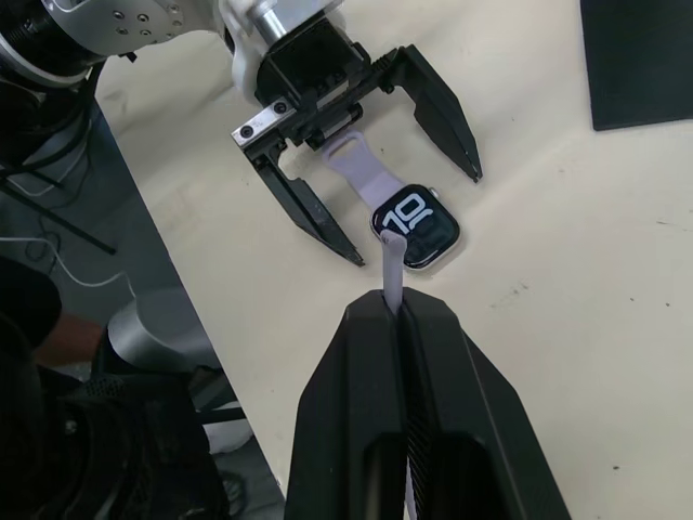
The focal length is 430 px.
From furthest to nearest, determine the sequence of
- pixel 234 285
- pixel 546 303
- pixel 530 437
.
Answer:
pixel 234 285 → pixel 546 303 → pixel 530 437

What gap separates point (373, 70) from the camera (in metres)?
0.222

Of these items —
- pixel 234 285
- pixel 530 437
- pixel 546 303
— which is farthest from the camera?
pixel 234 285

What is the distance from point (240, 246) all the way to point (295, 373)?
0.282ft

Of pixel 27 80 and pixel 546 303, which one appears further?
pixel 27 80

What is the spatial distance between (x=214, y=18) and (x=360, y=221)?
13.9cm

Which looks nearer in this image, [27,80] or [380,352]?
[380,352]

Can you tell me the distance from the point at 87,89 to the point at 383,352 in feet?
1.077

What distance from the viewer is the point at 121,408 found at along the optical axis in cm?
25.2

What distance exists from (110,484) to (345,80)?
243 millimetres

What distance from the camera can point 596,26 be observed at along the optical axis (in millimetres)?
231

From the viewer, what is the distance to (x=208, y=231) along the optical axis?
0.880 ft

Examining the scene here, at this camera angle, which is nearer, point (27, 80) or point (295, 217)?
point (295, 217)

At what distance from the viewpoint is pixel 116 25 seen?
234 millimetres

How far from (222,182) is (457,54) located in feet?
0.556

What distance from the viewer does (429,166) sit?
0.232 m

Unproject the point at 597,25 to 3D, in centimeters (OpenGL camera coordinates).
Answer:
(13.8, 12.7, -23.1)

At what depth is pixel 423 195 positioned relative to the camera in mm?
210

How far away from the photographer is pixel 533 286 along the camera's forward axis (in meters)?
0.188

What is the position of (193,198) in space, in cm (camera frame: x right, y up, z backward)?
(-10.3, 3.8, -28.6)

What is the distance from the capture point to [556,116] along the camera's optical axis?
0.721 ft

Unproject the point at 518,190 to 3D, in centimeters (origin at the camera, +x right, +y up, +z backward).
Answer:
(8.5, 3.2, -21.0)

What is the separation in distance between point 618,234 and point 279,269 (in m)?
0.166
